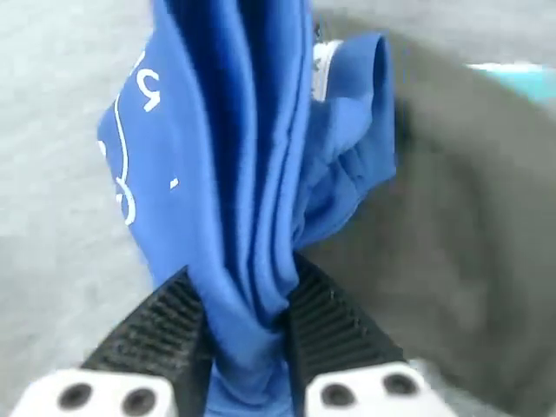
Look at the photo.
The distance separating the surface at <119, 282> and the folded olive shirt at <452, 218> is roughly 18 cm.
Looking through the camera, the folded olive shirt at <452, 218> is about 18 cm away.
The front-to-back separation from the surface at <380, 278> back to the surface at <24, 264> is 4 cm.
